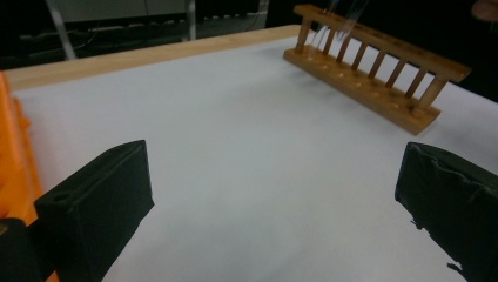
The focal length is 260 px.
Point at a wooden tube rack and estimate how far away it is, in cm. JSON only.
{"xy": [409, 111], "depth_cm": 33.6}
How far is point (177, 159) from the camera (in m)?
0.246
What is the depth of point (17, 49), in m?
1.257
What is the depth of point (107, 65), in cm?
39.6
